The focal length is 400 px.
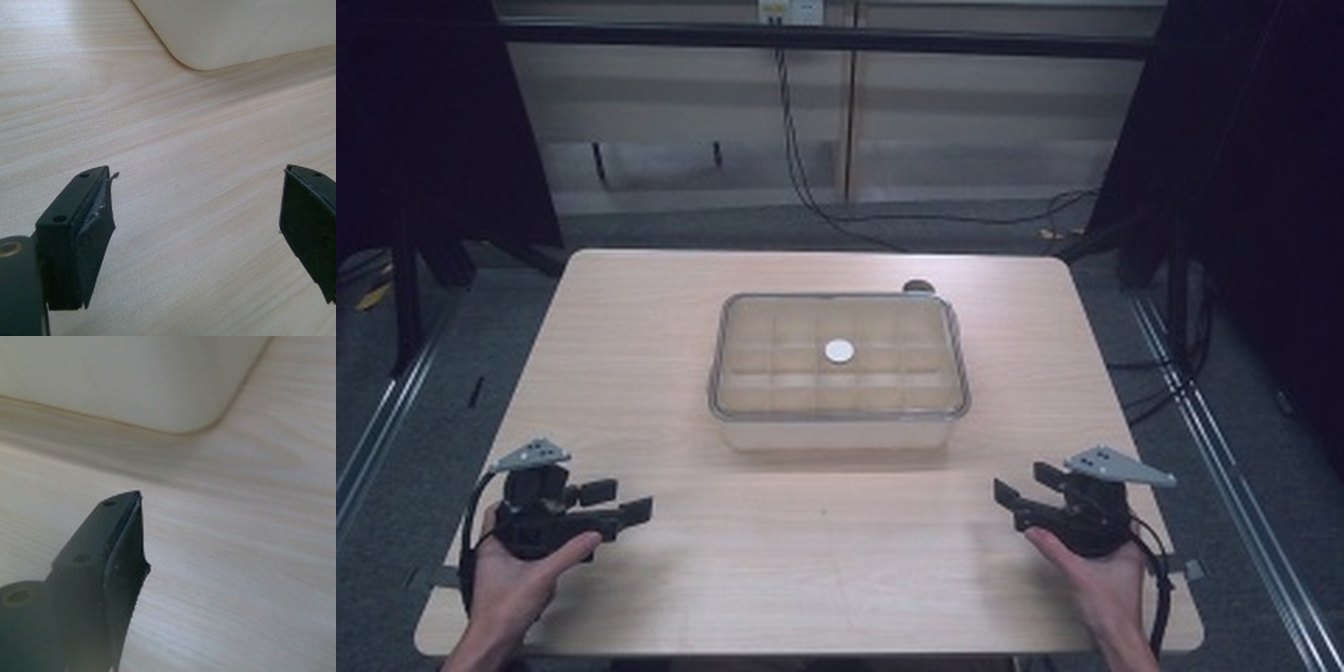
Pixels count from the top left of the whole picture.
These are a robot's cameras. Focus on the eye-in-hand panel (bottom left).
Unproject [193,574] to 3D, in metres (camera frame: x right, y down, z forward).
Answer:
(0.011, 0.028, 0.160)

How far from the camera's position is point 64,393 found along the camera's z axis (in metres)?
0.22

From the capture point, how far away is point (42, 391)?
22.7 centimetres

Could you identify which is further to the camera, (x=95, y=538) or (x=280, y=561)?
(x=280, y=561)

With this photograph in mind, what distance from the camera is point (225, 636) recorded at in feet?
0.46

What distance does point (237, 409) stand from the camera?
8.52 inches

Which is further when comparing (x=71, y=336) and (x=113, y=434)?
(x=113, y=434)

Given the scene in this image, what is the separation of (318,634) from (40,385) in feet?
0.61

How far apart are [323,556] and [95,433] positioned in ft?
0.47

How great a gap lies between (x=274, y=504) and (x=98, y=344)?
0.338 ft

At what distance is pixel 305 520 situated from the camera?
0.16 m

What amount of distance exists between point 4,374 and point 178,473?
4.66 inches

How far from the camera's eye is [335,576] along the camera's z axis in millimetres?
145

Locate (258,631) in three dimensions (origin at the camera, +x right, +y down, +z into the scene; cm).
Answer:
(3.3, 4.6, 14.0)

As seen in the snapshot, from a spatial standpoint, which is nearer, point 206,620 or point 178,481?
point 206,620

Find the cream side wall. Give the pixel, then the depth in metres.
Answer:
(66, 360), 0.194 metres

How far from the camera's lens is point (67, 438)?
23.0 cm

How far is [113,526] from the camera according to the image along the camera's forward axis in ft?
0.28
